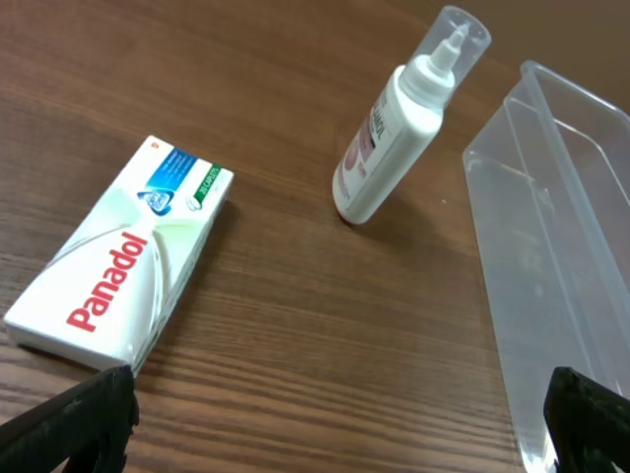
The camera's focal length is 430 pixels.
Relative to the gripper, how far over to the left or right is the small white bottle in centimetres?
Right 3.2 centimeters

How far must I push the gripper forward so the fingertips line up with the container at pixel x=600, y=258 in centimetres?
13.3 centimeters

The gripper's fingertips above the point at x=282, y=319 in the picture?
No

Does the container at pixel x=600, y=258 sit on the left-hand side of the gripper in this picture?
No

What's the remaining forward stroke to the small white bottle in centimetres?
16.6 centimeters

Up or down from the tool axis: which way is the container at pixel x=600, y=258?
Down

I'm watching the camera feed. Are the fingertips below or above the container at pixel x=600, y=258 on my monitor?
Below

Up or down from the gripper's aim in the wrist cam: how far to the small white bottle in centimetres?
Up 2.5 centimeters

